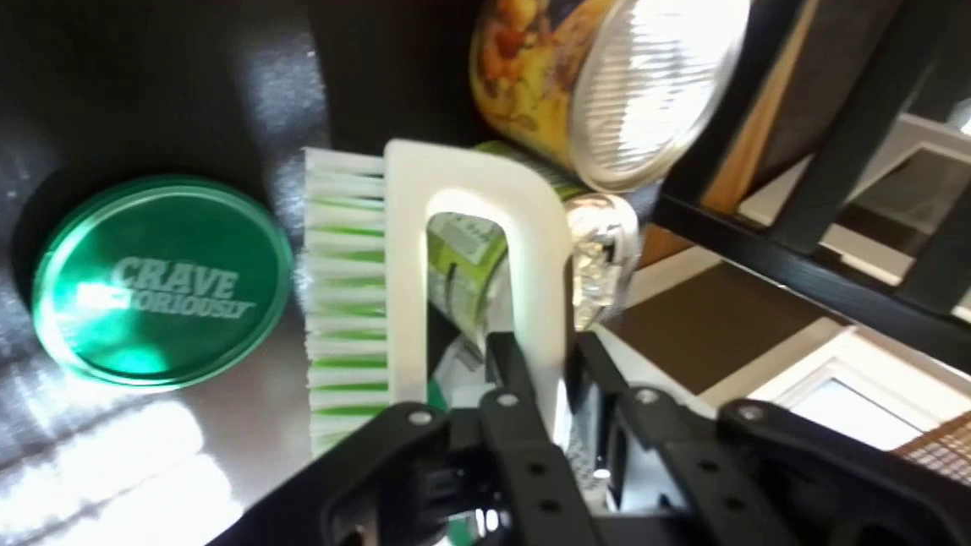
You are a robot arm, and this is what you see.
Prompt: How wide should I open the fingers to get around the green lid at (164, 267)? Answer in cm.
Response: 8.6

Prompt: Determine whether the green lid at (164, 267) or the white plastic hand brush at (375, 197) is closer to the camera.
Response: white plastic hand brush

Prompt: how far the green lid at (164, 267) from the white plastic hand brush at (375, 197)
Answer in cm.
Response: 10.0

